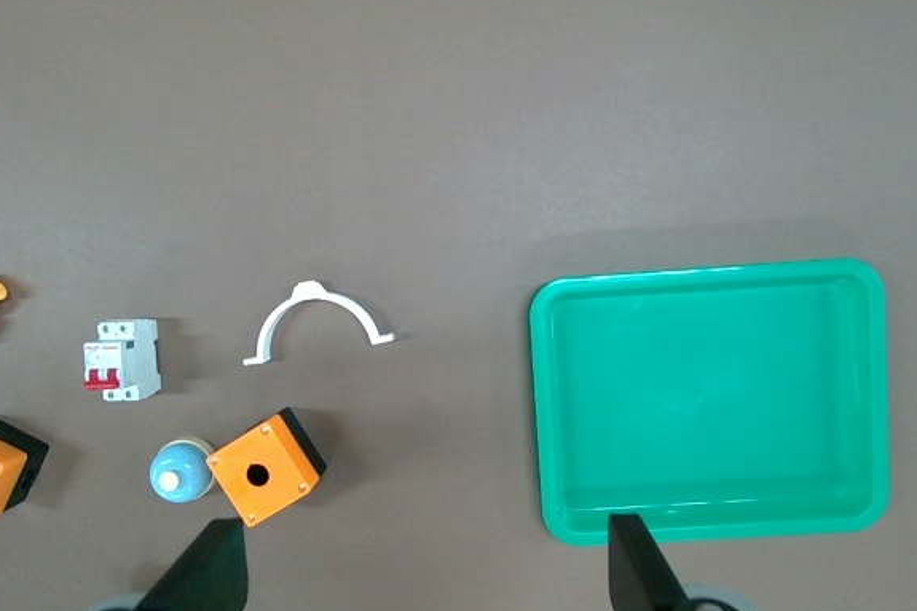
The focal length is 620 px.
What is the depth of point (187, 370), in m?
0.632
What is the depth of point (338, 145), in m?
0.608
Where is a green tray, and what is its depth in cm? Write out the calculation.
Location: (710, 399)
Endpoints: (537, 413), (886, 392)
Span in the image = sqrt((886 - 537)**2 + (413 - 392)**2) = 350 px
Real span ~ 32.6 cm
Depth = focal length * real span / span in the image = 620 * 32.6 / 350 = 57.7 cm
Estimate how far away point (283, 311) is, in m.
0.615
